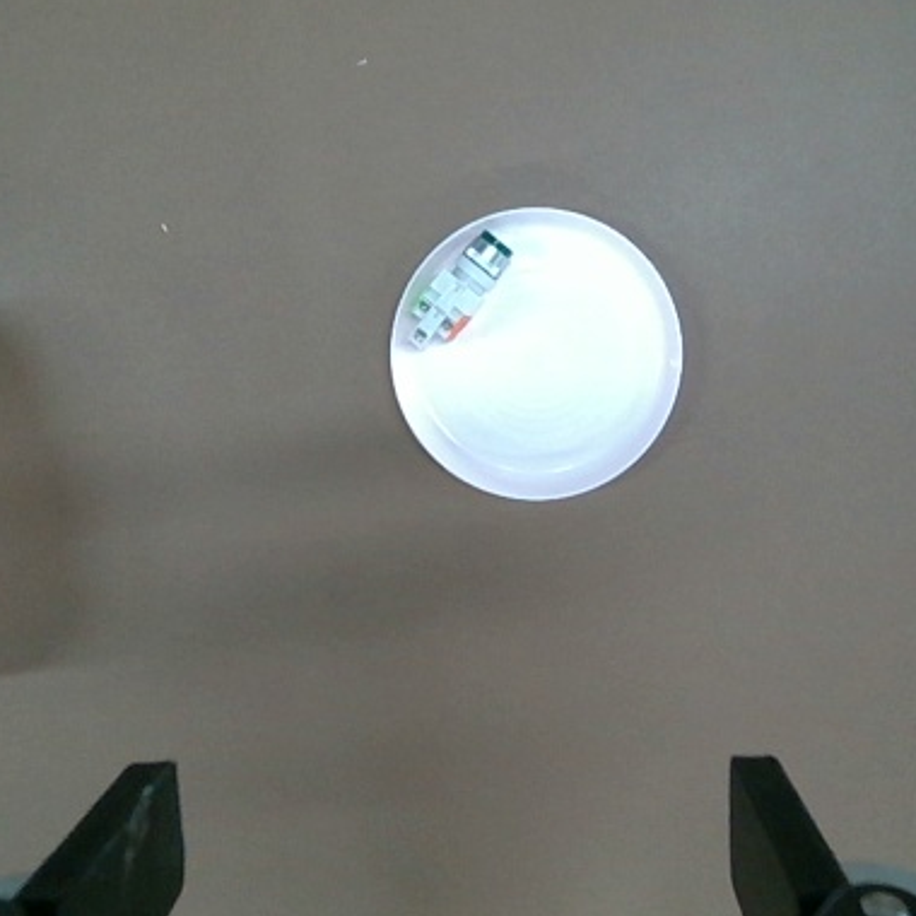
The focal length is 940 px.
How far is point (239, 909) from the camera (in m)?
0.677
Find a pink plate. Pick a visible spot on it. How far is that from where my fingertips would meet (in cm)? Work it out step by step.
Where the fingertips would meet: at (455, 777), depth ~ 16.4 cm
Pink plate: at (536, 350), depth ~ 60.4 cm
Forward = object depth - fingertip depth = 60.4 - 16.4 = 44.0 cm
Right of the fingertips ~ 2.3 cm
Down from the fingertips ~ -11.6 cm
Straight-line distance = sqrt(forward**2 + right**2 + down**2) = sqrt(44.0**2 + 2.3**2 + (-11.6)**2) = 45.6 cm
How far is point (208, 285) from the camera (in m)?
0.613
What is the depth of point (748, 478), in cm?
61.2
